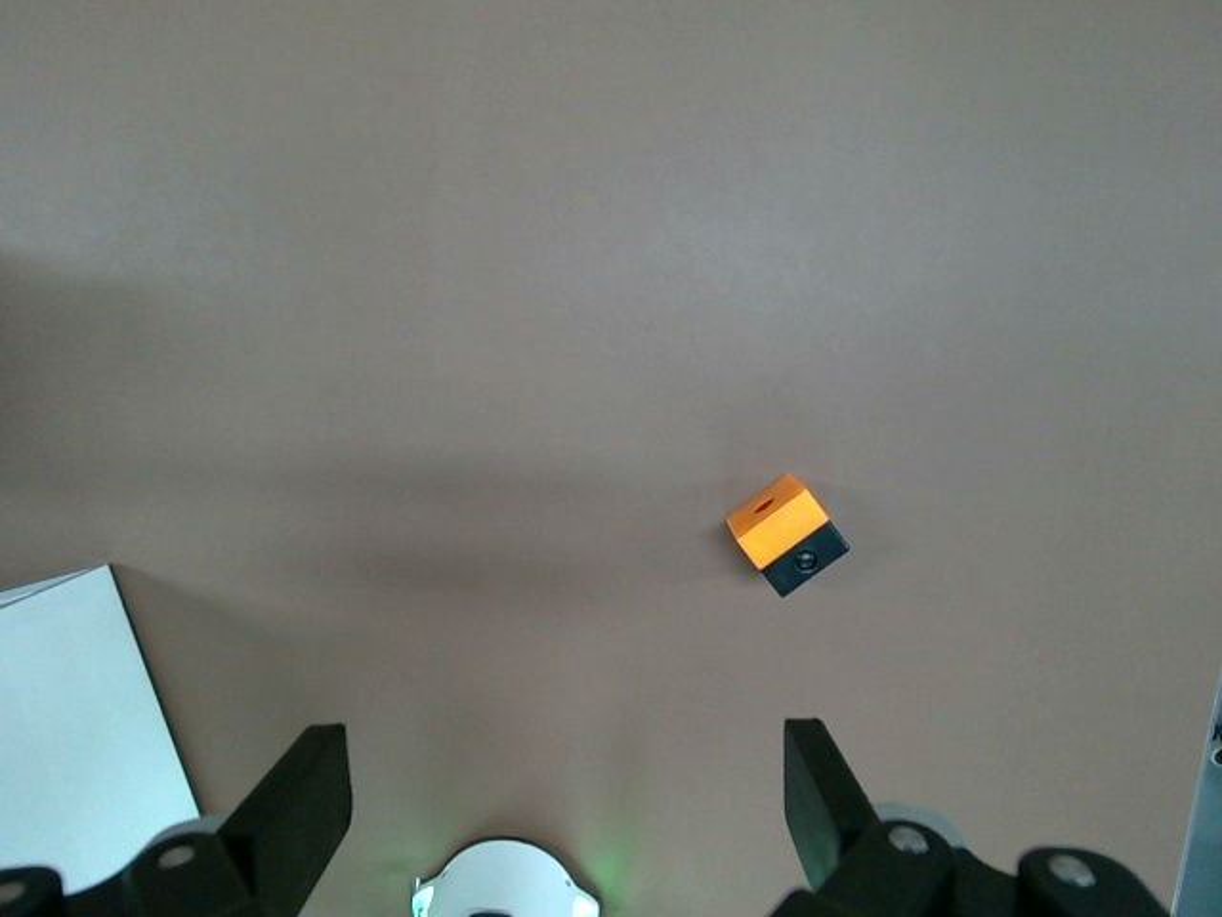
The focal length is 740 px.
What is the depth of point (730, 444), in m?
0.68
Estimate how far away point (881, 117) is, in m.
0.62
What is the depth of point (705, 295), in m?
0.65
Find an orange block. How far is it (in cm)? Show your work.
Pixel: (770, 524)
Endpoints: (741, 545), (811, 495)
Size in pixels = sqrt((811 - 741)**2 + (545 - 495)**2) = 86 px
True size ~ 7.1 cm
Distance = focal length * true size / size in pixels = 740 * 7.1 / 86 = 61.1 cm
